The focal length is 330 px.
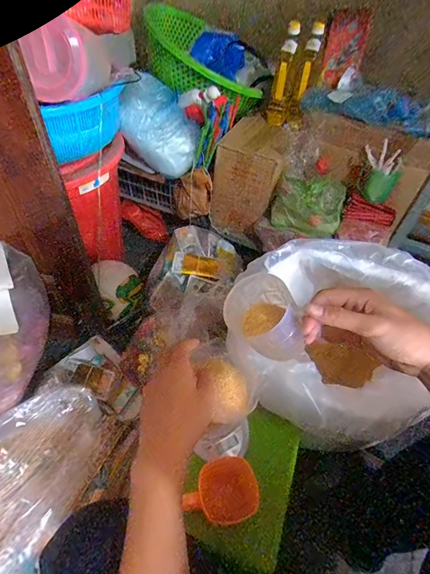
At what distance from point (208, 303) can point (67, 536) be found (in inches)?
15.84

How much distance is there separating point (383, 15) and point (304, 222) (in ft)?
1.630

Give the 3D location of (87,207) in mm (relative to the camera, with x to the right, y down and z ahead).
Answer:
(-323, -200, 829)

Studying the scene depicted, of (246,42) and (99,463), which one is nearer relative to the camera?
(99,463)

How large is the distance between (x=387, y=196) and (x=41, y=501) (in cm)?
115.0

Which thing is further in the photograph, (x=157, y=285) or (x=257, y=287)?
(x=157, y=285)

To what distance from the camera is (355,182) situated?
101.0cm

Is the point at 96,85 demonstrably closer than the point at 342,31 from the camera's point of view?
Yes

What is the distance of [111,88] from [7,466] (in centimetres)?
81.1

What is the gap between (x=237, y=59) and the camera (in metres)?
1.138

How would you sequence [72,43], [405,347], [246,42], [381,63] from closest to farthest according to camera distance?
[405,347]
[72,43]
[381,63]
[246,42]

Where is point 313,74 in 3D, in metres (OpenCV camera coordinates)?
(0.280, -0.600, 0.927)

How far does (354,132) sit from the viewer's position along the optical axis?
93.5 centimetres

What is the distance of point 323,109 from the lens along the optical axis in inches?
37.71

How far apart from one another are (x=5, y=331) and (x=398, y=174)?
1067 millimetres

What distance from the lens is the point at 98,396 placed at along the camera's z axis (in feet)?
2.396

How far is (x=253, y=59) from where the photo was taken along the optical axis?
118.1 cm

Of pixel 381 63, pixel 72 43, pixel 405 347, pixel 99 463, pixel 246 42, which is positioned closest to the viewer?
pixel 405 347

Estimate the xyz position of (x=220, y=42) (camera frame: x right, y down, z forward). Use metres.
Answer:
(0.021, -0.846, 1.133)

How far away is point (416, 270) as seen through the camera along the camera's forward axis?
0.607 metres

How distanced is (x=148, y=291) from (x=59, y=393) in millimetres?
401

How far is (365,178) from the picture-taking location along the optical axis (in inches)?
38.75

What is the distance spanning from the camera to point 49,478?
615 millimetres
